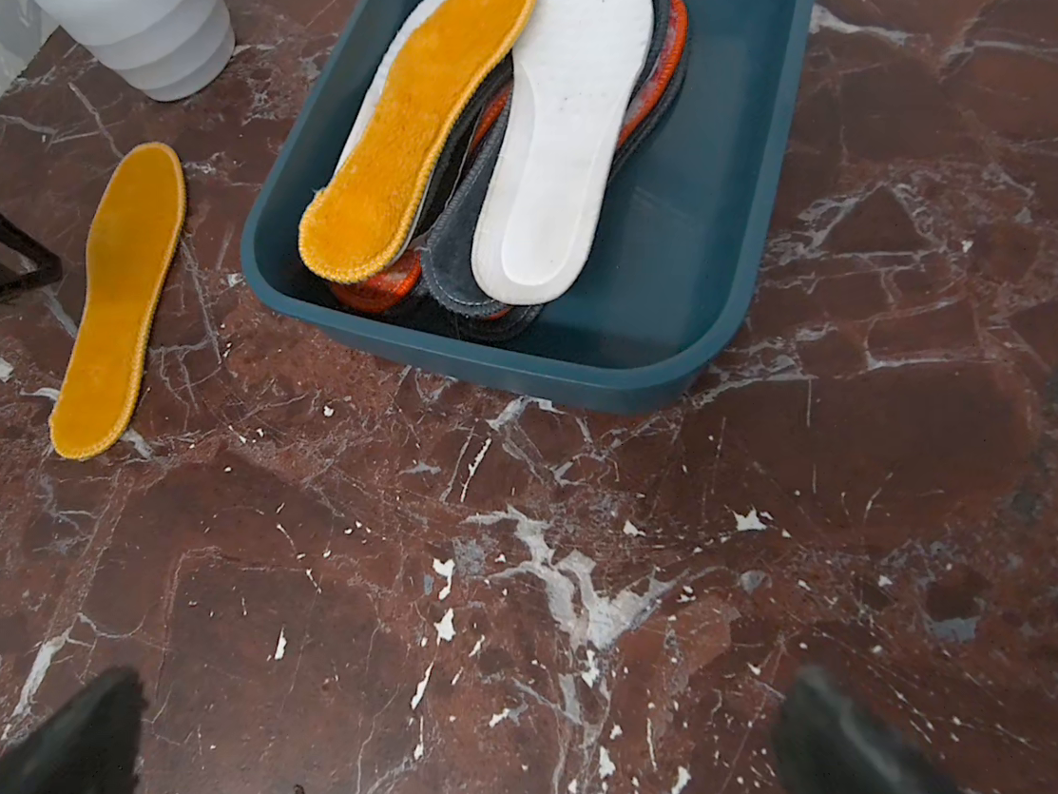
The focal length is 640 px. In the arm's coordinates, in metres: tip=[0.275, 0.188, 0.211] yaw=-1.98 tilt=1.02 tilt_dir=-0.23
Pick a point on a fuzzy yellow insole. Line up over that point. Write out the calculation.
Fuzzy yellow insole: at (358, 219)
Going straight down, the gripper lands at: (592, 725)
Error right in the image ≈ -0.092 m
Error up in the image ≈ 0.211 m
Image right, in the arm's axes = (cos(yaw), sin(yaw)) = (cos(-1.98), sin(-1.98)) = (-0.398, -0.917)
Image up, in the arm's axes = (-sin(yaw), cos(yaw)) = (0.917, -0.398)
Move = error right · image right + error up · image up = -0.092 · (-0.398, -0.917) + 0.211 · (0.917, -0.398) = (0.230, 0.000) m
Target = tip + move = (0.275, 0.188) + (0.230, 0.000) = (0.505, 0.188) m
Length of the move = √(0.230² + 0.000²) = 0.230 m
Lined up before the move (within 0.02 m)? 0.230 ≥ 0.02, so no
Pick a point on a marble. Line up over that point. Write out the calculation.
Marble: at (1011, 480)
Going straight down, the gripper lands at: (592, 725)
Error right in the image ≈ 0.176 m
Error up in the image ≈ 0.081 m
Image right, in the arm's axes = (cos(yaw), sin(yaw)) = (cos(-1.98), sin(-1.98)) = (-0.398, -0.917)
Image up, in the arm's axes = (-sin(yaw), cos(yaw)) = (0.917, -0.398)
Move = error right · image right + error up · image up = 0.176 · (-0.398, -0.917) + 0.081 · (0.917, -0.398) = (0.004, -0.194) m
Target = tip + move = (0.275, 0.188) + (0.004, -0.194) = (0.279, -0.006) m
Length of the move = √(0.004² + (-0.194)²) = 0.194 m
Lined up before the move (within 0.02 m)? 0.194 ≥ 0.02, so no
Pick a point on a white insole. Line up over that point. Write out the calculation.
White insole: at (581, 52)
Going straight down, the gripper lands at: (592, 725)
Error right in the image ≈ 0.031 m
Error up in the image ≈ 0.303 m
Image right, in the arm's axes = (cos(yaw), sin(yaw)) = (cos(-1.98), sin(-1.98)) = (-0.398, -0.917)
Image up, in the arm's axes = (-sin(yaw), cos(yaw)) = (0.917, -0.398)
Move = error right · image right + error up · image up = 0.031 · (-0.398, -0.917) + 0.303 · (0.917, -0.398) = (0.266, -0.149) m
Target = tip + move = (0.275, 0.188) + (0.266, -0.149) = (0.541, 0.039) m
Length of the move = √(0.266² + (-0.149)²) = 0.305 m
Lined up before the move (within 0.02 m)? 0.305 ≥ 0.02, so no
